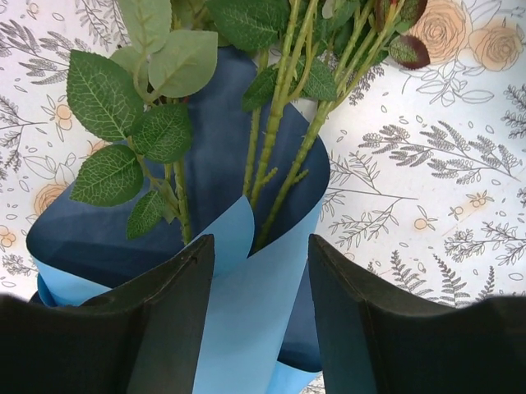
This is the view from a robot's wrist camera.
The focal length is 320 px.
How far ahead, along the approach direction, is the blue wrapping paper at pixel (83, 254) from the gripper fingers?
roughly 1.1 inches

